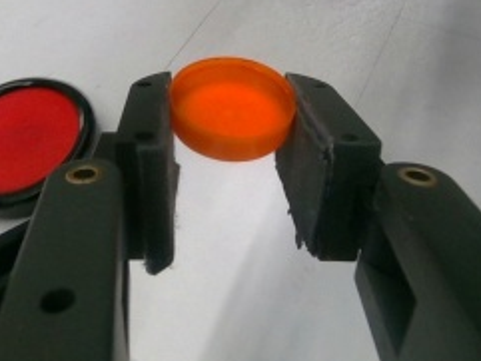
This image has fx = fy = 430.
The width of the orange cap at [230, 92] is 2 cm.
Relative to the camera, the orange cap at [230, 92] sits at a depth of 9 cm.
